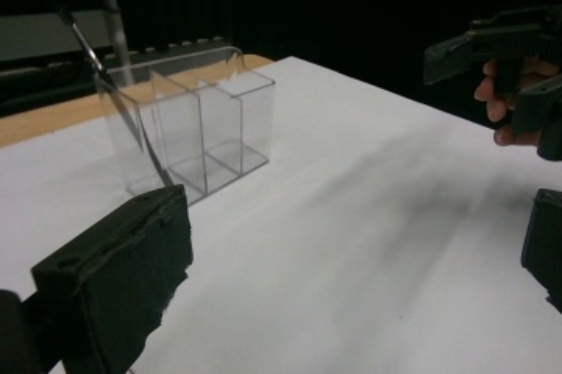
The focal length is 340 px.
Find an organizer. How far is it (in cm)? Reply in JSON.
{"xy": [188, 105], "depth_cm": 23.9}
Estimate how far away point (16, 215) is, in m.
0.26
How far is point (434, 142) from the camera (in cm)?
44.5
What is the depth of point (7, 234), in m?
0.24
